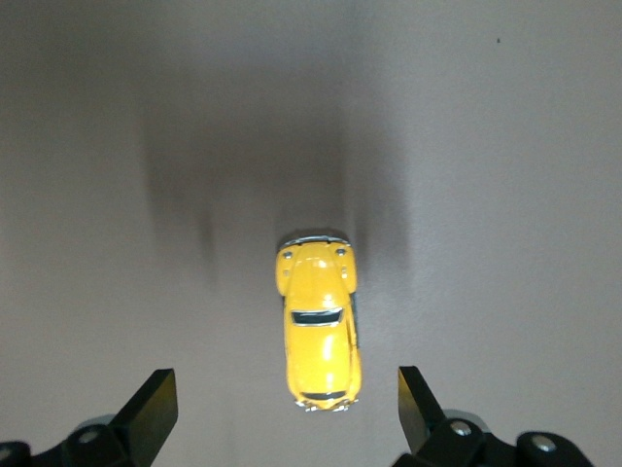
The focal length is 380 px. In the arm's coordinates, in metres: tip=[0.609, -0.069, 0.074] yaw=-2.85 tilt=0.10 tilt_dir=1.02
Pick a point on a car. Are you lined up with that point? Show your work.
Car: pixel (318, 326)
Spot straight below the gripper: (296, 340)
Error right in the picture ≈ 0.012 m
Error up in the picture ≈ 0.008 m
Picture right, in the arm's axes = (cos(yaw), sin(yaw)) = (cos(-2.85), sin(-2.85)) = (-0.958, -0.287)
Picture up, in the arm's axes = (-sin(yaw), cos(yaw)) = (0.287, -0.958)
Move = error right · picture right + error up · picture up = 0.012 · (-0.958, -0.287) + 0.008 · (0.287, -0.958) = (-0.009, -0.011) m
New position = tip + move = (0.609, -0.069) + (-0.009, -0.011) = (0.600, -0.080) m
Distance to move = √((-0.009)² + (-0.011)²) = 0.014 m
Lined up (within 0.02 m)? 0.014 < 0.02, so yes
